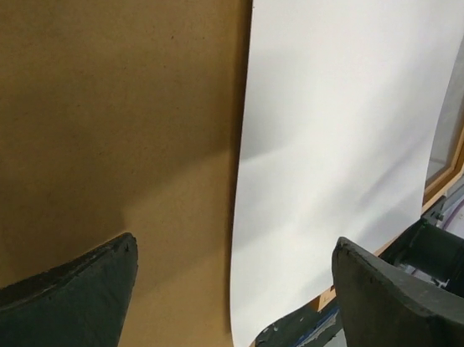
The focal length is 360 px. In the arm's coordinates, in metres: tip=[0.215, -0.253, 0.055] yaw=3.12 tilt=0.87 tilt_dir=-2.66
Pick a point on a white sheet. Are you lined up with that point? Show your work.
White sheet: at (354, 54)
Where the gripper would land if lowered straight down: (171, 204)
Gap right in the picture: about 0.133 m
Gap up in the picture: about 0.058 m
Picture right, in the arm's axes = (cos(yaw), sin(yaw)) = (cos(3.12), sin(3.12)) = (-1.000, 0.022)
Picture up, in the arm's axes = (-sin(yaw), cos(yaw)) = (-0.022, -1.000)
Move = gap right * picture right + gap up * picture up = 0.133 * (-1.000, 0.022) + 0.058 * (-0.022, -1.000) = (-0.134, -0.055) m
New position = tip + move = (0.215, -0.253) + (-0.134, -0.055) = (0.081, -0.308) m
Length of the move = sqrt((-0.134)^2 + (-0.055)^2) = 0.145 m
Lined up (within 0.02 m)? 0.145 >= 0.02, so no
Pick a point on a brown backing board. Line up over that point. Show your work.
Brown backing board: at (68, 96)
Where the gripper would land if lowered straight down: (171, 204)
Gap right in the picture: about -0.036 m
Gap up in the picture: about 0.058 m
Picture right, in the arm's axes = (cos(yaw), sin(yaw)) = (cos(3.12), sin(3.12)) = (-1.000, 0.022)
Picture up, in the arm's axes = (-sin(yaw), cos(yaw)) = (-0.022, -1.000)
Move = gap right * picture right + gap up * picture up = -0.036 * (-1.000, 0.022) + 0.058 * (-0.022, -1.000) = (0.035, -0.059) m
New position = tip + move = (0.215, -0.253) + (0.035, -0.059) = (0.250, -0.312) m
Length of the move = sqrt(0.035^2 + (-0.059)^2) = 0.069 m
Lined up before moving (within 0.02 m)? 0.069 >= 0.02, so no
